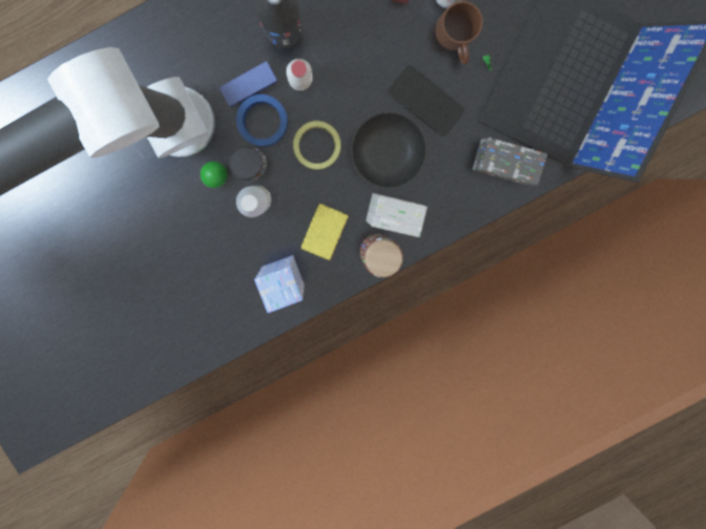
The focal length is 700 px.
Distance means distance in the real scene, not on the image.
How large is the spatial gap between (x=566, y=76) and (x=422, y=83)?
30.1cm

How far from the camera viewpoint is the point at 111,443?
2272 mm

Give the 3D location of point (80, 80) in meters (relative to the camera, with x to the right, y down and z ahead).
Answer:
(-0.361, -0.244, 0.922)

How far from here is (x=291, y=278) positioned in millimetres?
1320

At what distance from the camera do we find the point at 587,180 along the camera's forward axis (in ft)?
7.356

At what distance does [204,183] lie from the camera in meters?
1.433

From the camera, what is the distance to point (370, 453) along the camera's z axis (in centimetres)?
137.0

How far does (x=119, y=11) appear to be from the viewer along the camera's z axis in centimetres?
210.1

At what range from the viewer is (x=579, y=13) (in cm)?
145.3

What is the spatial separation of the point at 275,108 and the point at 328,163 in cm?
16.3

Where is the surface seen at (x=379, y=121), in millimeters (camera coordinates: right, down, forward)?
(55, -296, 1451)

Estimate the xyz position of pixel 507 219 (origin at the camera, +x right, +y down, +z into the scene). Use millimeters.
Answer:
(494, -142, 2245)

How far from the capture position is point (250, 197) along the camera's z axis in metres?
1.298

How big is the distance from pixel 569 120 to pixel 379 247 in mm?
496

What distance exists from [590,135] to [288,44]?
651mm

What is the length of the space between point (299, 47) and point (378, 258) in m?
0.469

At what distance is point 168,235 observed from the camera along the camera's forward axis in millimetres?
1479
